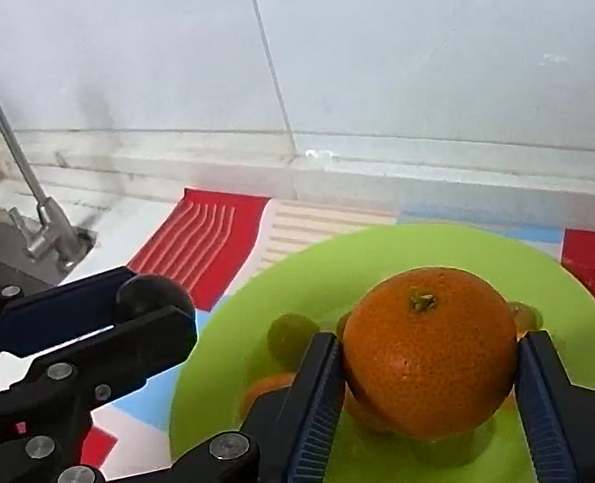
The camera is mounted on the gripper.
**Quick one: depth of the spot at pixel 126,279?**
Estimated at 17.9cm.

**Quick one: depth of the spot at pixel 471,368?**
Estimated at 10.2cm.

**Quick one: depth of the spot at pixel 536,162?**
Estimated at 28.0cm.

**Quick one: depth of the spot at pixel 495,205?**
Estimated at 29.7cm.

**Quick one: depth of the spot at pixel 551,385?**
Estimated at 8.9cm.

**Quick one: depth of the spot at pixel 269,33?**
Estimated at 31.7cm.

